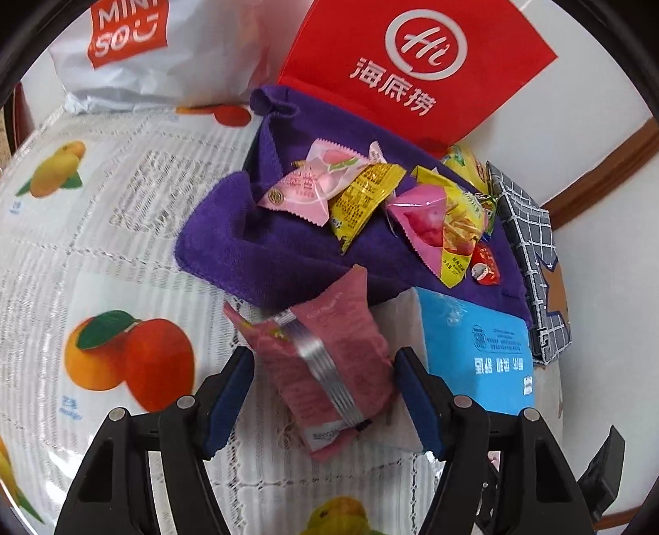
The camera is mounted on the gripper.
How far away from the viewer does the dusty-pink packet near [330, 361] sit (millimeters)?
The depth is 103 millimeters.
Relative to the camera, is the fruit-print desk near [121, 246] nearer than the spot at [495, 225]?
yes
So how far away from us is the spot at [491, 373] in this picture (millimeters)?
Looks like 123 millimeters.
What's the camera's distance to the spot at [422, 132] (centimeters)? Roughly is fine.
Roughly 26 centimeters.
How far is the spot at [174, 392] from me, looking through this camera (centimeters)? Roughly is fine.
Somewhere near 10 centimeters.
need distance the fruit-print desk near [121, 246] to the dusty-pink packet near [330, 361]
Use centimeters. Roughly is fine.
roughly 14 centimeters
